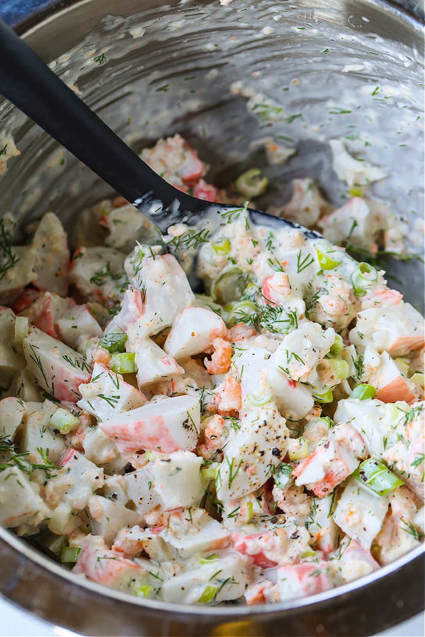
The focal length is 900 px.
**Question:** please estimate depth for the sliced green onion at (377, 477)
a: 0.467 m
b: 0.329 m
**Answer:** b

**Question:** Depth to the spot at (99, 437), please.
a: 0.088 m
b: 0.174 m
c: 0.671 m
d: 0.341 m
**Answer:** d

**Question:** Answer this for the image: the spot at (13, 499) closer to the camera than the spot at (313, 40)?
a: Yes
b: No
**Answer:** a

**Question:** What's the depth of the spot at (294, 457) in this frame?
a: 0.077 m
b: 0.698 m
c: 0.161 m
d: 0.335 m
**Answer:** d

